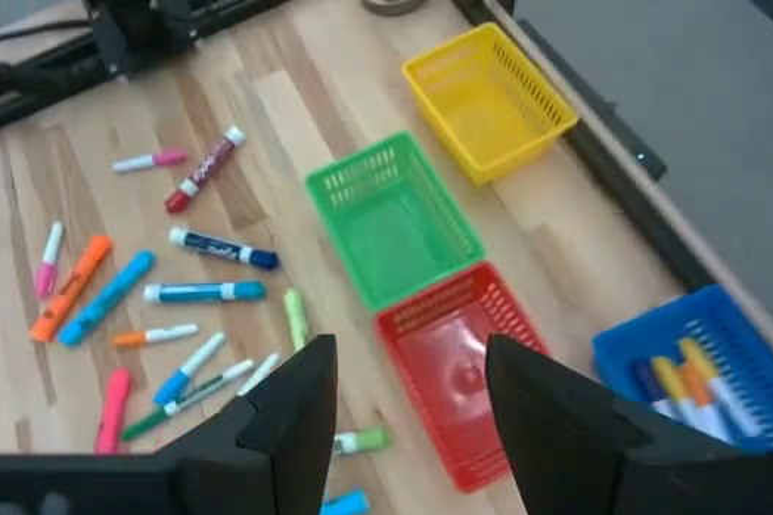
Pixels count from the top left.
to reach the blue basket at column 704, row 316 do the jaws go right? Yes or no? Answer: Yes
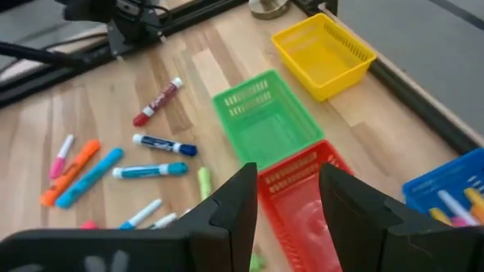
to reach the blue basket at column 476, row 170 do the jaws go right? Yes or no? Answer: Yes
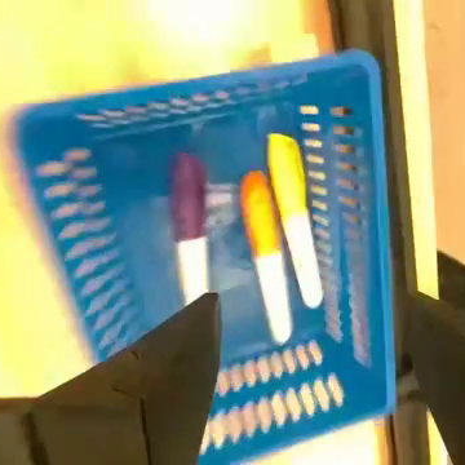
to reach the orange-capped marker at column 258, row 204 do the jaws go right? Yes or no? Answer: No
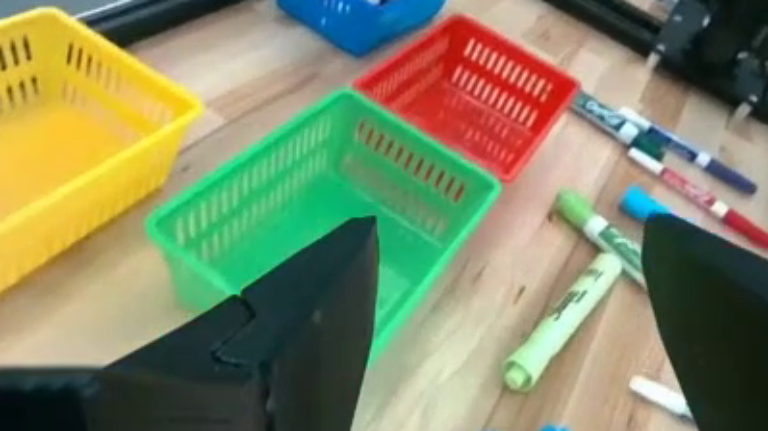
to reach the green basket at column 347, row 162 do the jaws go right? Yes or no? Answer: No
